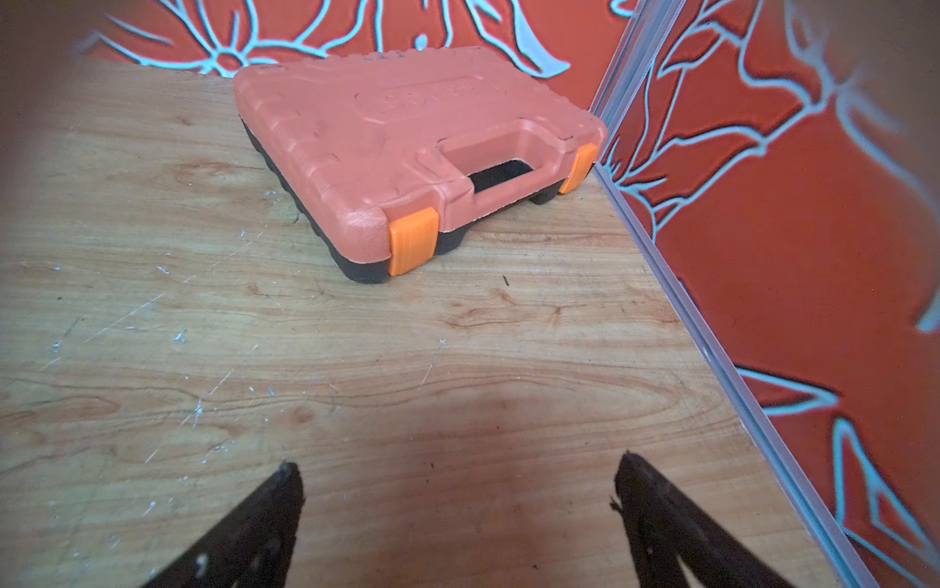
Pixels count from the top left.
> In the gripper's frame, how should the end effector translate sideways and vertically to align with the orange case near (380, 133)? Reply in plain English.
To line the gripper up with the orange case near (380, 133) in its own frame, it should move 0.057 m to the left and 0.075 m up.
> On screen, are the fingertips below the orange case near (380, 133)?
Yes.
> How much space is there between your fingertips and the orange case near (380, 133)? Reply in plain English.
The Euclidean distance from the gripper fingertips to the orange case near (380, 133) is 0.205 m.
